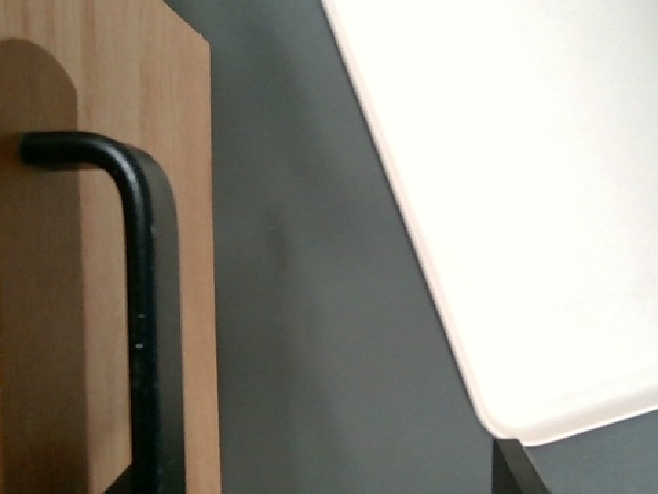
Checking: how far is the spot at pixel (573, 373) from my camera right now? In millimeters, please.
354 millimeters
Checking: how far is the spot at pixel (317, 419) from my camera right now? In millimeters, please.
395 millimeters
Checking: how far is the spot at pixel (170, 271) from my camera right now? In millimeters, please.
124 millimeters
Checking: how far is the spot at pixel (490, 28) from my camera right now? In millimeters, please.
365 millimeters
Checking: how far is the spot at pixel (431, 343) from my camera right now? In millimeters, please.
375 millimeters
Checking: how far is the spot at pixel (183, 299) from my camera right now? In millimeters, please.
210 millimeters
